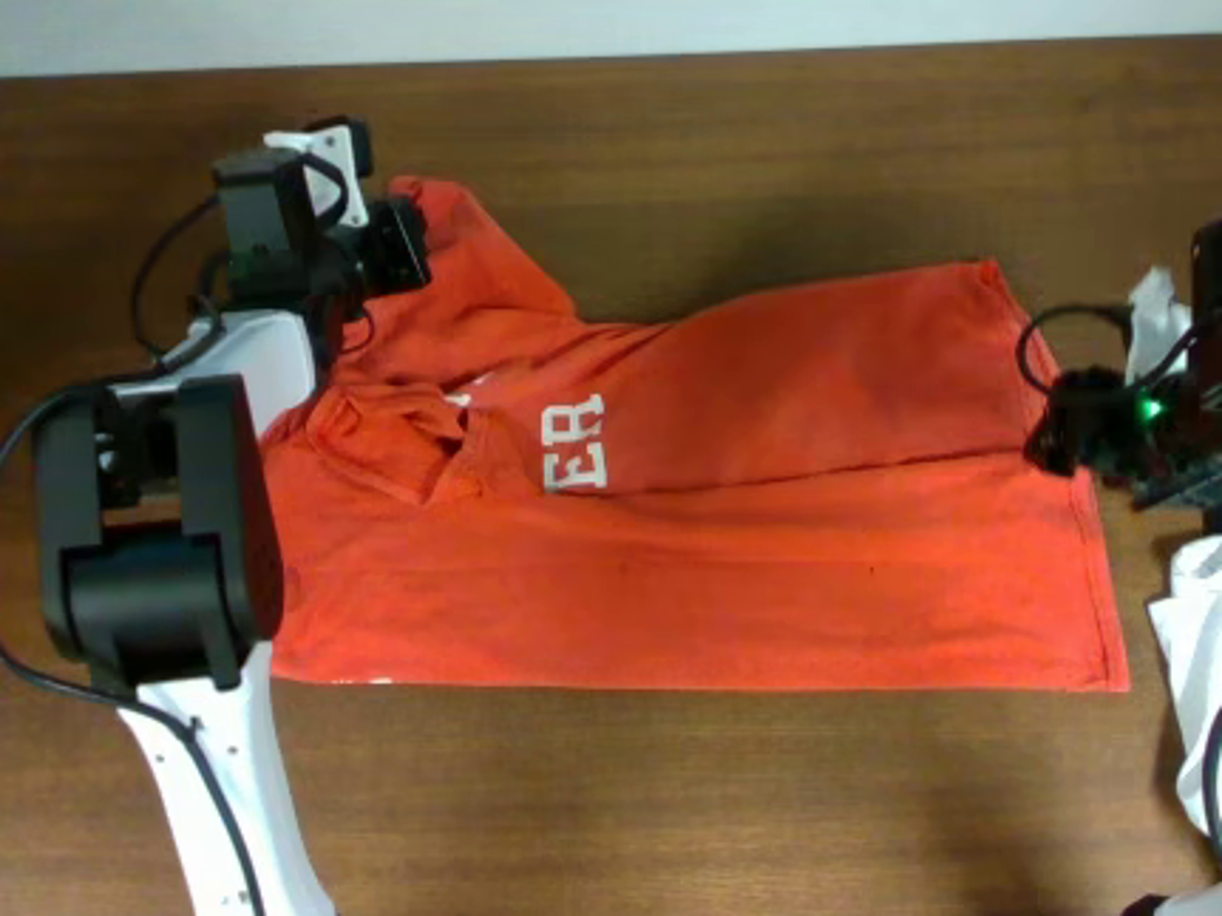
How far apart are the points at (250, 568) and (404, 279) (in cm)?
40.2
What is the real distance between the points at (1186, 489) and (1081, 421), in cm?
7.9
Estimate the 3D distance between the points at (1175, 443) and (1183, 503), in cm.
9.0
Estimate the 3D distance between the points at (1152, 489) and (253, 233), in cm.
58.0
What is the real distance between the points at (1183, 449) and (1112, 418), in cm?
5.8
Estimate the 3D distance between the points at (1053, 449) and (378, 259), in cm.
48.2
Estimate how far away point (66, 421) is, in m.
0.580
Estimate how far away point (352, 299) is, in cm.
90.3
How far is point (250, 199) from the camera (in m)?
0.805
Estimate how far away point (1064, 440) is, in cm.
80.2
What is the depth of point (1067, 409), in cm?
80.0
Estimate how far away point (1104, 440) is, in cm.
77.9
